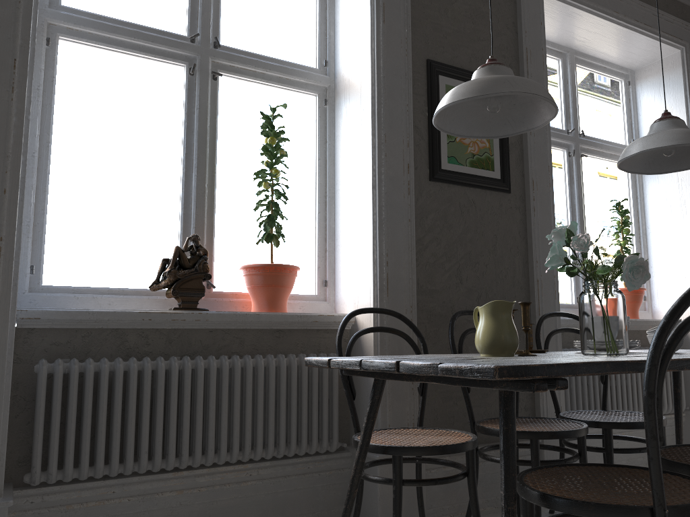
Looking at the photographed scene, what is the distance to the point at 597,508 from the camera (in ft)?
3.95

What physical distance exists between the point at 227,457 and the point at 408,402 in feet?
2.60

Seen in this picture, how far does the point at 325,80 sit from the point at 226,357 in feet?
5.00

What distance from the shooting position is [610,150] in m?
4.19

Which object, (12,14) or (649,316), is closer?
(12,14)

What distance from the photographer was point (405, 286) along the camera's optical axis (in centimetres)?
268

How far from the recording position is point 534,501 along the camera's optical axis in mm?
1311

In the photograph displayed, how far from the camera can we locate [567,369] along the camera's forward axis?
1288mm

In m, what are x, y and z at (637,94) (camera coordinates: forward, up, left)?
(4.42, 1.21, -1.97)

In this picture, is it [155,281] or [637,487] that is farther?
[155,281]

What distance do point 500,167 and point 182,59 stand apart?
164 cm

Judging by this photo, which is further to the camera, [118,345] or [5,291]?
[118,345]

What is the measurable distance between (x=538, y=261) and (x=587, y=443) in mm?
1176

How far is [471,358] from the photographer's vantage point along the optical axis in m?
1.63

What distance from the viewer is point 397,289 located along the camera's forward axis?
2660 millimetres

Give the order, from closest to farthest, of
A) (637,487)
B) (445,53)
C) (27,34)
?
(637,487)
(27,34)
(445,53)

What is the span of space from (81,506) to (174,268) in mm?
924

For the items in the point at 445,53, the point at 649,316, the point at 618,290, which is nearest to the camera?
the point at 618,290

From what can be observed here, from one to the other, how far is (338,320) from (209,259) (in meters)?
0.64

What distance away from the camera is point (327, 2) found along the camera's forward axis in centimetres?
315

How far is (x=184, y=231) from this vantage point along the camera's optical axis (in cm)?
263

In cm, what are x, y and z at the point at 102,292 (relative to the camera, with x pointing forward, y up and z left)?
(243, -14, 109)

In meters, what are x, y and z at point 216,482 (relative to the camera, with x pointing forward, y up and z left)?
(2.36, -0.89, 0.61)
